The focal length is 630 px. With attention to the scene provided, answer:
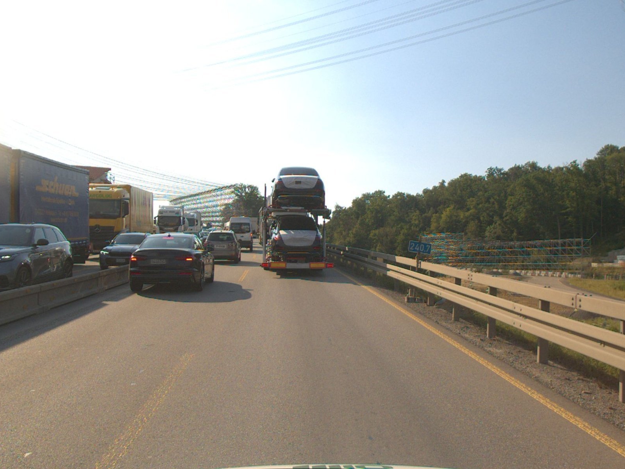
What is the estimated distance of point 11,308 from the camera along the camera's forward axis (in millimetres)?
10609

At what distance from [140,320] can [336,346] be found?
4.03 m

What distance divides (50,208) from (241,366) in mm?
18311

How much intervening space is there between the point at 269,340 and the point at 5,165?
13.8 meters

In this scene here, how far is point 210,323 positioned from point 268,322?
0.99 m

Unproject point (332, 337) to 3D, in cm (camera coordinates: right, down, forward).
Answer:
(30, 147, 947)

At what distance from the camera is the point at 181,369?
7.09m

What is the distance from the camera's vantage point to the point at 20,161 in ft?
67.2

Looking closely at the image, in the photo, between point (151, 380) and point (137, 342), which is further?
point (137, 342)

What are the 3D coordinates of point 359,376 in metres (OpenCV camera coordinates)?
(0.51, 1.48, 6.88)

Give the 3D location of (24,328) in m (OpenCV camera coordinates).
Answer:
(-4.59, 1.43, 10.02)

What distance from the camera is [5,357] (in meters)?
7.70

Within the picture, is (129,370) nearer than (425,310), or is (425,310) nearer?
(129,370)

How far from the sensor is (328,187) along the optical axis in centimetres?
2166

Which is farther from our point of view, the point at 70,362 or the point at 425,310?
the point at 425,310

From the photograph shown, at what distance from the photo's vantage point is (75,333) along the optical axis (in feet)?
31.3

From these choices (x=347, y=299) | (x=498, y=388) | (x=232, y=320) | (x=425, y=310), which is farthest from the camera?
(x=347, y=299)

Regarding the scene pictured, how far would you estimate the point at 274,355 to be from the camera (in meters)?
7.99

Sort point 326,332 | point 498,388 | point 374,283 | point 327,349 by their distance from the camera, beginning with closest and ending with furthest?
point 498,388 < point 327,349 < point 326,332 < point 374,283

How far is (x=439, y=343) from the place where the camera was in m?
8.99

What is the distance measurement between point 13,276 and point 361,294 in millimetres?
7881

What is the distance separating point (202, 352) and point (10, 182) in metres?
14.4

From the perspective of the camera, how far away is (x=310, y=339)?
928 cm
